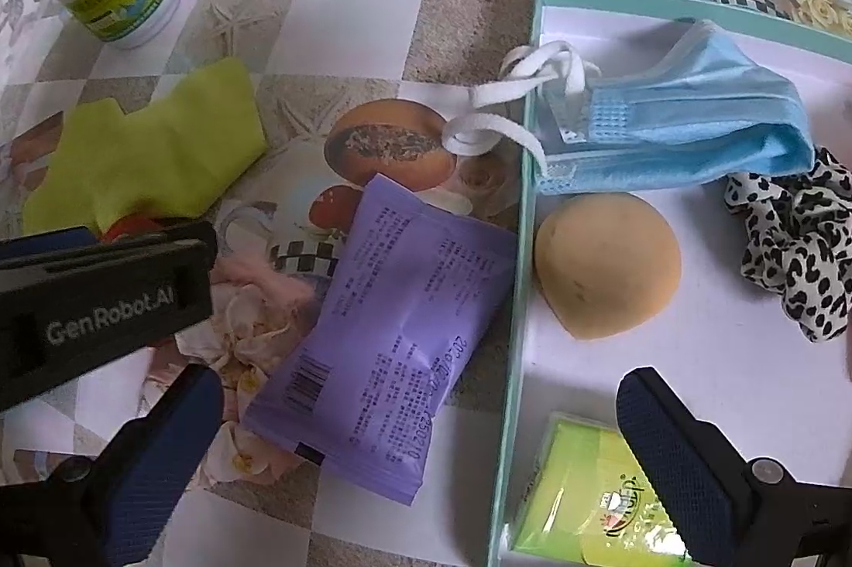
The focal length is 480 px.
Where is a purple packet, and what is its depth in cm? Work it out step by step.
Location: (422, 278)
Edges: (323, 303), (461, 372)
Size in the image = √((461 - 323)² + (372 - 303)²) = 154 px
Real size ≈ 5.0 cm
Depth = focal length × real size / size in the image = 480 × 5.0 / 154 = 15.6 cm
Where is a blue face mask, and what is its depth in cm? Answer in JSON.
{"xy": [706, 114], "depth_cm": 11.6}
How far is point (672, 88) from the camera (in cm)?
13.0
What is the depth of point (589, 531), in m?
0.117
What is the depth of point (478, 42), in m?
0.194
